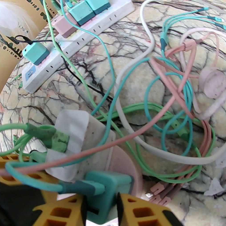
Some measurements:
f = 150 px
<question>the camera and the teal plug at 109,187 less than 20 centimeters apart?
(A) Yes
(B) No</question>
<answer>A</answer>
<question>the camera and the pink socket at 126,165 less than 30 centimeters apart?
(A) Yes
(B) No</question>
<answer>A</answer>
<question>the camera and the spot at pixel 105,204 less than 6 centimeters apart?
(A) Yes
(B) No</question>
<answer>B</answer>
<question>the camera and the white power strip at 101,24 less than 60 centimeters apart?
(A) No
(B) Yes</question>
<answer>B</answer>
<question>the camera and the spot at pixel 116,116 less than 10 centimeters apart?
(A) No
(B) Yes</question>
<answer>A</answer>
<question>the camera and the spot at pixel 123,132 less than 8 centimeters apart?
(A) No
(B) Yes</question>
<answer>A</answer>
